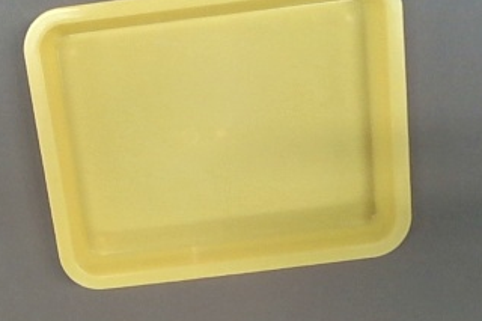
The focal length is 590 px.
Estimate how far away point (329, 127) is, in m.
0.554
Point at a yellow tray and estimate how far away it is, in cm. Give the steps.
Location: (222, 127)
Endpoints: (42, 154), (405, 107)
Size in the image = sqrt((405 - 42)^2 + (154 - 107)^2) = 366 px
Real size: about 33.1 cm
Depth = focal length * real size / size in the image = 590 * 33.1 / 366 = 53.4 cm
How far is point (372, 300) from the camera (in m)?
0.590
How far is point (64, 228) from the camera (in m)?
0.548
